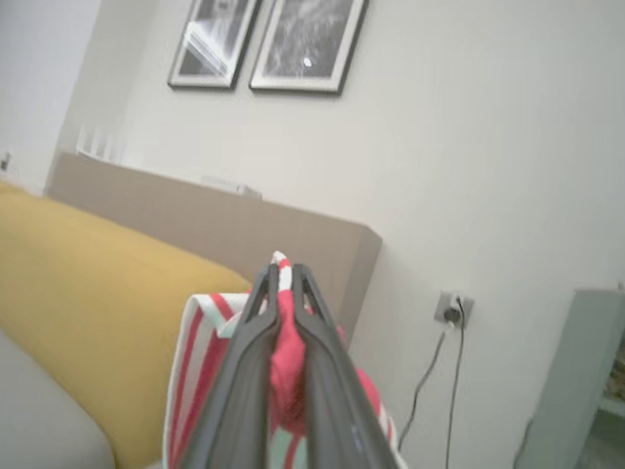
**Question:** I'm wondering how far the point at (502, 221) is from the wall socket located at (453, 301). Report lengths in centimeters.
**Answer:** About 26.9 cm.

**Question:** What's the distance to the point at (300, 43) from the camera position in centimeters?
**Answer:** About 124.4 cm.

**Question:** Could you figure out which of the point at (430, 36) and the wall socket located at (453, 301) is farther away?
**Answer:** The point at (430, 36).

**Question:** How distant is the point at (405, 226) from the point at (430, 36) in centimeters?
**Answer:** About 63.9 cm.

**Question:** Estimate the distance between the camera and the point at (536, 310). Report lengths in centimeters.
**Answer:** About 89.0 cm.

